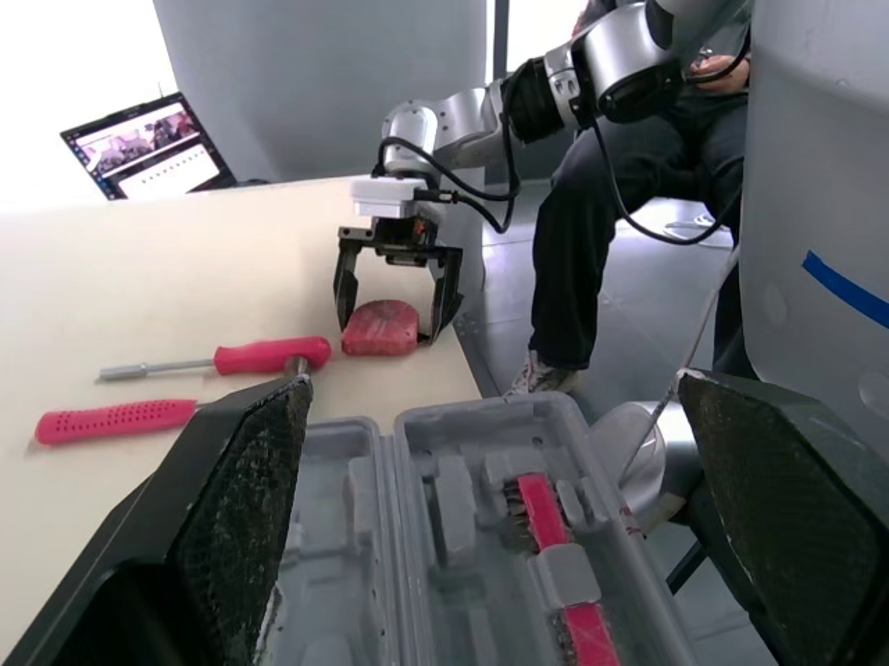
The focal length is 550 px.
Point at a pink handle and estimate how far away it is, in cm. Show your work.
Location: (257, 357)
Edge pixels: (214, 362), (330, 351)
Size in the image = sqrt((330 - 214)^2 + (362 - 351)^2) = 117 px
Physical size ≈ 8.7 cm
Distance = focal length * physical size / size in the image = 550 * 8.7 / 117 = 40.9 cm
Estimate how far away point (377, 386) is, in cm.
39.7
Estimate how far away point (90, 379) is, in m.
0.413
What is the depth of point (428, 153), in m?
0.422
